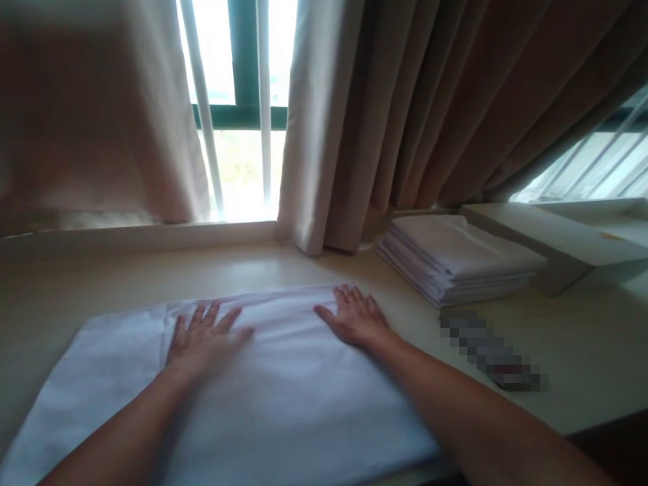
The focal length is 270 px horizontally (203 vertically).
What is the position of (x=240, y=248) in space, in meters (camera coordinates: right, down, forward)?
(-0.244, 0.023, 0.758)

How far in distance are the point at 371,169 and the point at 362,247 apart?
283 mm

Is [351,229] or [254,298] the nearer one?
[254,298]

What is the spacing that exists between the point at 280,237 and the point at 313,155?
30.5cm

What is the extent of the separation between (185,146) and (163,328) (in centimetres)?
47.9

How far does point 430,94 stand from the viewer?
21.46 inches

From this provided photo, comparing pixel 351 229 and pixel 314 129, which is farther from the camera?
pixel 351 229

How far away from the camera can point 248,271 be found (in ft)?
2.635

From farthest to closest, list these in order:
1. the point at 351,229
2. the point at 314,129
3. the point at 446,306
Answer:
the point at 351,229 > the point at 446,306 > the point at 314,129

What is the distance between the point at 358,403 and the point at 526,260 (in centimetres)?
43.1

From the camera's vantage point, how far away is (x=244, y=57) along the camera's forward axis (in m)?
0.512

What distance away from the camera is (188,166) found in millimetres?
561

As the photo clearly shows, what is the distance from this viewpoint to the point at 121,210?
59.7 centimetres

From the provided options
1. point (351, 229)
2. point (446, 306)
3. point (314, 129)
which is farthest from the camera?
point (351, 229)

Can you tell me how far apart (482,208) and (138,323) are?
0.933m

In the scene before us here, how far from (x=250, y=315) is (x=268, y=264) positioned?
0.314 meters

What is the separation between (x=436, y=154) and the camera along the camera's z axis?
753 millimetres

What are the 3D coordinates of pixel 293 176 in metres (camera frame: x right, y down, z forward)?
(-0.070, -0.199, 0.586)

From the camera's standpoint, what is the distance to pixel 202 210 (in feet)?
2.185

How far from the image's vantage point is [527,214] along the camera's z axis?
0.821 m

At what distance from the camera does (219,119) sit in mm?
601

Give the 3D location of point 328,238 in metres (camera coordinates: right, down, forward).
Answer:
(0.007, -0.014, 0.651)
